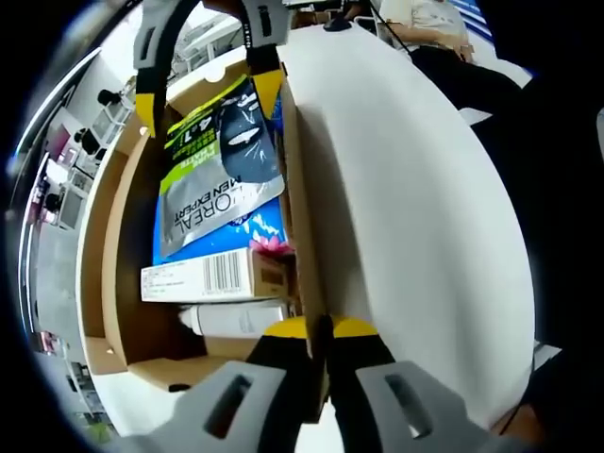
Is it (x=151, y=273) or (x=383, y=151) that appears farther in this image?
(x=383, y=151)

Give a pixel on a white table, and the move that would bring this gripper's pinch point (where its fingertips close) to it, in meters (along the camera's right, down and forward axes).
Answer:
[414, 216], offset (0.092, -0.061, 0.036)

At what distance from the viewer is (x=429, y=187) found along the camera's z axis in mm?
166

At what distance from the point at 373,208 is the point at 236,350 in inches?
7.15

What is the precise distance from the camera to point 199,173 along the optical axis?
138mm

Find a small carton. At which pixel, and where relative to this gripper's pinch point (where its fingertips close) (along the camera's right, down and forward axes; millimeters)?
(217, 274), offset (-55, -23, -18)

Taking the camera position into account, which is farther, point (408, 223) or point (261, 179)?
point (408, 223)

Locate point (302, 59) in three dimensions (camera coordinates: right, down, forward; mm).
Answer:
(-23, -329, 284)

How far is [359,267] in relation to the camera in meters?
0.157

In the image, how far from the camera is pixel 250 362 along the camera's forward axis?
0.197 feet

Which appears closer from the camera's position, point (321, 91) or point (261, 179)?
point (261, 179)

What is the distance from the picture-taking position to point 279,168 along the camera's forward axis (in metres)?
0.122

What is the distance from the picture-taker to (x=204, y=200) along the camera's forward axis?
0.128 m

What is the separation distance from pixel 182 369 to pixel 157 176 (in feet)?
0.606

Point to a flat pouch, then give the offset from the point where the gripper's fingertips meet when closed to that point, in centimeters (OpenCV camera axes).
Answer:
(221, 160), offset (-6.9, -10.3, 1.1)

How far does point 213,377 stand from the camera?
1.81 inches

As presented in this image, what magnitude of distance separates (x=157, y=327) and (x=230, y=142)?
0.174m

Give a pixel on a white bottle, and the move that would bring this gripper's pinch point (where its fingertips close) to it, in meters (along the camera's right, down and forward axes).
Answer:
[237, 319], offset (-0.055, 0.018, 0.006)

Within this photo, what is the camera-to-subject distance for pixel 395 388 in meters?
0.045

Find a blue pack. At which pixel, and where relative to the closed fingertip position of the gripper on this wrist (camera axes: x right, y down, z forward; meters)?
[221,240], offset (-0.058, -0.043, -0.004)

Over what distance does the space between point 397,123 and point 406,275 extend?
169mm

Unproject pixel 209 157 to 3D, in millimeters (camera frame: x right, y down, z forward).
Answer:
(-87, -59, 140)
